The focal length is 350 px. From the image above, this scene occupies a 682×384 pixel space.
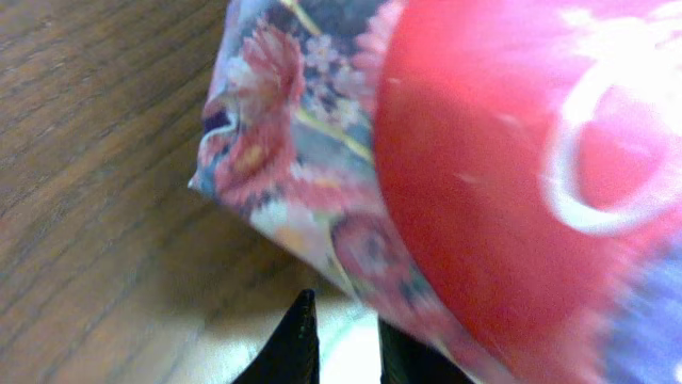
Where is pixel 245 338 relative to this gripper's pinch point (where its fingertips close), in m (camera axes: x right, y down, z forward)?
(-0.027, 0.009, 0.007)

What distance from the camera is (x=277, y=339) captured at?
2.57 inches

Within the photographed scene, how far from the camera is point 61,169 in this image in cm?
9.0

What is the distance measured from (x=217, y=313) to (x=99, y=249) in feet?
0.119

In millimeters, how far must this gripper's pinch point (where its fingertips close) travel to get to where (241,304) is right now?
29

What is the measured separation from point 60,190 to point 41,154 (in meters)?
0.010

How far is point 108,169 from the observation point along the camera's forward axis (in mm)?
91

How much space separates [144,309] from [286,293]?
40mm

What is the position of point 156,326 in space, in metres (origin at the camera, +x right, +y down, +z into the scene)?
(-0.051, 0.039, 0.097)

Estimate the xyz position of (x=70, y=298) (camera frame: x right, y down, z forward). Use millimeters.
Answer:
(-73, 29, 93)

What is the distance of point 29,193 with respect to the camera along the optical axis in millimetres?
89

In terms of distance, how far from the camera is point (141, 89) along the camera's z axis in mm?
90

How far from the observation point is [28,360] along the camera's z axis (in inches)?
3.68

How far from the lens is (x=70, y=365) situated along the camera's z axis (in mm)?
95

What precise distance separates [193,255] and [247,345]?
3.1cm

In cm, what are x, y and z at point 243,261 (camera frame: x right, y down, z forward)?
(-2.7, 2.1, 10.1)

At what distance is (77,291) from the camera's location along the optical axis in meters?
0.093

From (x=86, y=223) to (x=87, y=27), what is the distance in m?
0.051

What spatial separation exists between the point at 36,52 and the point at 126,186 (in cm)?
3.9

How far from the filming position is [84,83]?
0.088 metres
